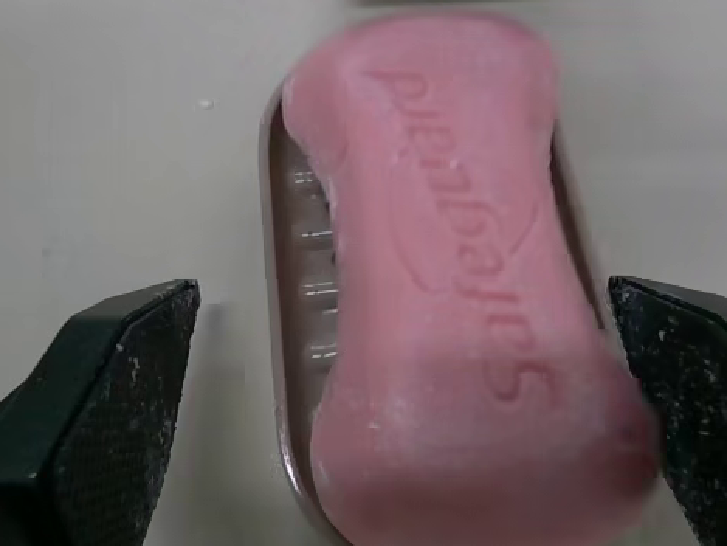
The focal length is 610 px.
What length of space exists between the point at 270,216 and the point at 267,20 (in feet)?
0.20

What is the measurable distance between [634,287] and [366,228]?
0.140 feet

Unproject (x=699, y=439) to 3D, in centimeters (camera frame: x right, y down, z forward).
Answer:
(4.2, 2.1, 7.6)

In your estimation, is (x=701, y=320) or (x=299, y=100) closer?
(x=701, y=320)

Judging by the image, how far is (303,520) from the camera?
0.322 ft

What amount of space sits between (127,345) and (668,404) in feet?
0.23

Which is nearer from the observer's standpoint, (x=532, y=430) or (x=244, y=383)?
(x=532, y=430)

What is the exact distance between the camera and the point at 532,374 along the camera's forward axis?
0.08 metres

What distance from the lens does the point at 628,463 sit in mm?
78

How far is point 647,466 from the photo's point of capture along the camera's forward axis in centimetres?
8.0

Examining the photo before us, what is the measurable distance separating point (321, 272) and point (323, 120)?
2.6cm

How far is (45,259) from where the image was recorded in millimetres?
123

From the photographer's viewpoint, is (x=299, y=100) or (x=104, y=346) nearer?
(x=104, y=346)

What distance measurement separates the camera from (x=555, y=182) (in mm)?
116

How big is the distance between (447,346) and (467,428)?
10mm

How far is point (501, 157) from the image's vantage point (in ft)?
0.30

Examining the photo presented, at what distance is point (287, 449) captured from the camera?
0.10m

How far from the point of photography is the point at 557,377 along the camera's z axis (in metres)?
0.08

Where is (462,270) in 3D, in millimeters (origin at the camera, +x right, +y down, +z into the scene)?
(13, 0, 83)

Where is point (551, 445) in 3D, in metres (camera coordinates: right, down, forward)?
(0.023, 0.021, 0.075)

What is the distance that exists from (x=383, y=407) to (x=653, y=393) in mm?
40
